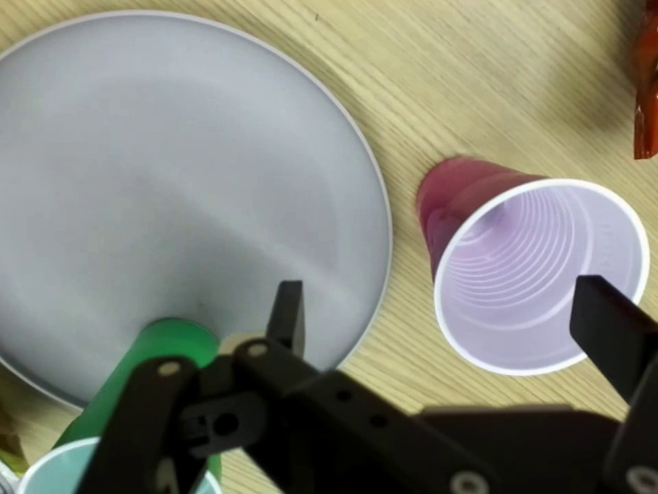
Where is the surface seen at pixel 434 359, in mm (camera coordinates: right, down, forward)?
(78, 82, 366)

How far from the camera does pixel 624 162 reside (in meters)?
0.314

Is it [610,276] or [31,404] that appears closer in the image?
[610,276]

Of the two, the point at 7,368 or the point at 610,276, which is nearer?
the point at 610,276

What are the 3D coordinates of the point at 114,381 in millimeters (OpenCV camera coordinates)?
(-112, 70, 267)

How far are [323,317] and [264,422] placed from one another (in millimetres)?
216

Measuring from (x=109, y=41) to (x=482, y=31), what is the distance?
0.658ft

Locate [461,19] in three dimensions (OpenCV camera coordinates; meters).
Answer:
(0.073, -0.126, 0.276)

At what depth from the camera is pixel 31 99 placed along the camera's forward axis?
0.274 metres

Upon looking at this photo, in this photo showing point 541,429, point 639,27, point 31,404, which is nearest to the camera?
point 541,429

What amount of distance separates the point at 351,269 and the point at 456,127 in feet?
0.355

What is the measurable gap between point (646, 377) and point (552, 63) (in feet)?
0.796

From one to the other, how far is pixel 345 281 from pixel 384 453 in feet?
0.810

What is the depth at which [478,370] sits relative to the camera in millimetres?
373

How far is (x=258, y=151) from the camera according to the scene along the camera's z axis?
291mm

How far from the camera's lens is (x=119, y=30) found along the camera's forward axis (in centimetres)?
26.3

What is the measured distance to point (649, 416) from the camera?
8.4cm

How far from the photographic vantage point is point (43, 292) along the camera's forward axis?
31.7cm

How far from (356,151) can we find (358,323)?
0.115m

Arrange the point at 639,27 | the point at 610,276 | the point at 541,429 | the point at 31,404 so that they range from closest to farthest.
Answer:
1. the point at 541,429
2. the point at 610,276
3. the point at 639,27
4. the point at 31,404

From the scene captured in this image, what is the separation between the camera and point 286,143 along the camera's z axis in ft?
0.950

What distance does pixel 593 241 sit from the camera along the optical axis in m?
0.233

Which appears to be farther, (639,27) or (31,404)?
(31,404)
